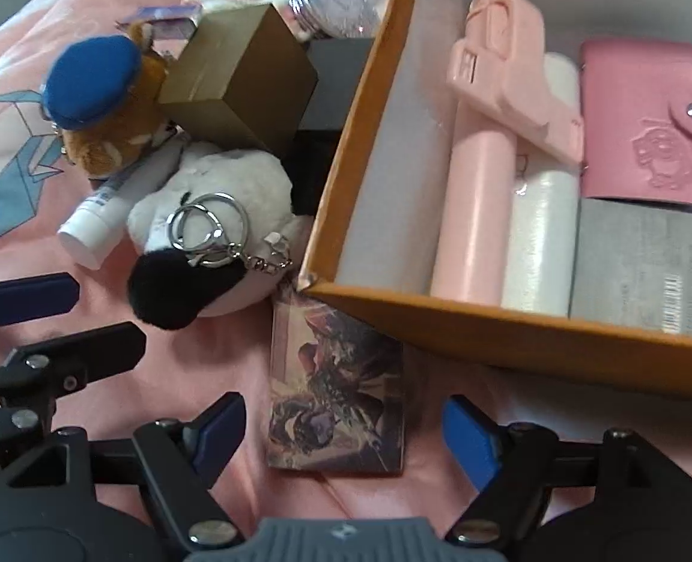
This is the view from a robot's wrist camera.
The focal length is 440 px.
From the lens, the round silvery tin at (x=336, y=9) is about 25.2 cm away.
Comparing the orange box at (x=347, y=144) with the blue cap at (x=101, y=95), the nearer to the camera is the orange box.
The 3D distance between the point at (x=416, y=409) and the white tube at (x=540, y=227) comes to 9.3 cm.
